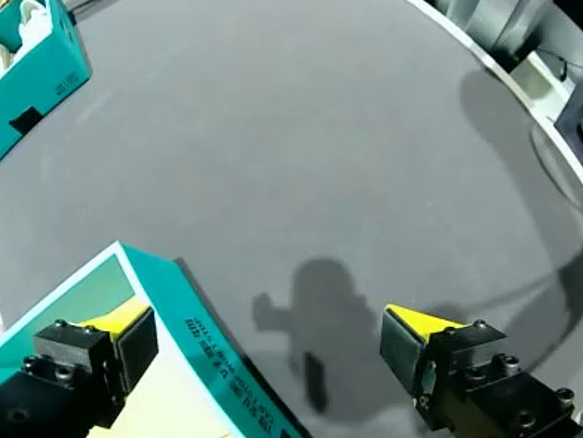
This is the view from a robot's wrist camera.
The range from the camera to the surface at (260, 51) is 457 mm.
The distance of the surface at (508, 275) from the surface at (79, 232) is about 618 mm.
The surface at (433, 2) is farther from the camera than the surface at (79, 232) by 420 mm.
In the depth comparison of the surface at (159, 67) and the surface at (508, 275), the closer one is the surface at (508, 275).
In the real scene, the surface at (260, 51) and the surface at (533, 190) are separated by 499 mm, point to point.
The camera sees the surface at (530, 112) at a depth of 425 mm.
The camera sees the surface at (533, 190) at a depth of 389 mm.
The vector from the surface at (530, 112) to the surface at (433, 2) has a length of 670 mm.
